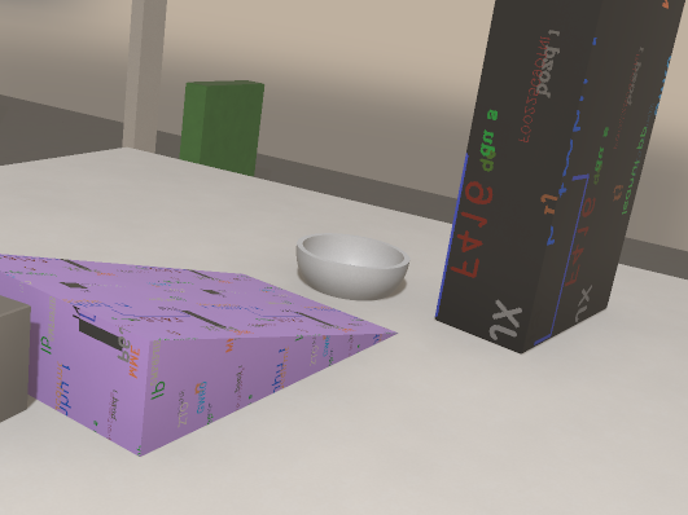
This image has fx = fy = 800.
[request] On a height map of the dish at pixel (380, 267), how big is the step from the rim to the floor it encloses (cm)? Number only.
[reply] 1.4
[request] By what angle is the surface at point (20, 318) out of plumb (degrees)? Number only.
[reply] 0
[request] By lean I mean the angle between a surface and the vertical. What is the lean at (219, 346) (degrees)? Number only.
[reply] 1
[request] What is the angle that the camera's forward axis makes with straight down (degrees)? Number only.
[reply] 73
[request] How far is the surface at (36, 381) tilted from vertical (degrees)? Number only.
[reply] 0
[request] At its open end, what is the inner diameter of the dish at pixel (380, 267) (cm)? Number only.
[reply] 4.8
